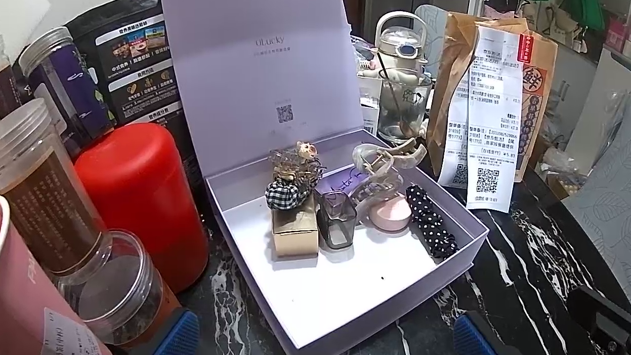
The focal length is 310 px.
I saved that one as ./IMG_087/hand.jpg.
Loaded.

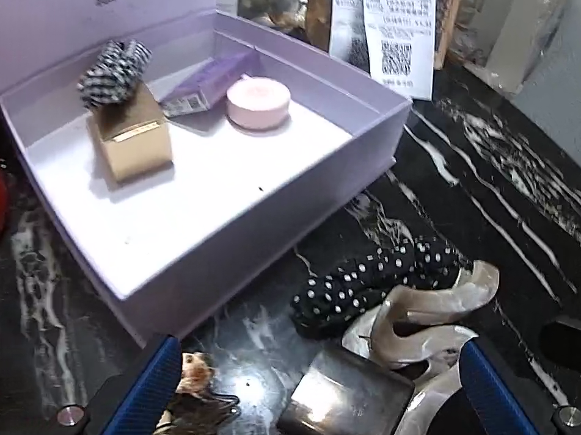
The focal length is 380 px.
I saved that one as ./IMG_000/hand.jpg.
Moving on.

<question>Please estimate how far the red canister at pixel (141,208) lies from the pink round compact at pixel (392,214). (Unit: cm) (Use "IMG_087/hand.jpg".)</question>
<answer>25.2</answer>
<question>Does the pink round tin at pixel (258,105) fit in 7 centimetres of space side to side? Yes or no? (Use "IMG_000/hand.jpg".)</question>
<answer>yes</answer>
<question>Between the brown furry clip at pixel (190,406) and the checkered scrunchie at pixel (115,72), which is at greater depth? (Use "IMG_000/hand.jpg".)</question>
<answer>checkered scrunchie</answer>
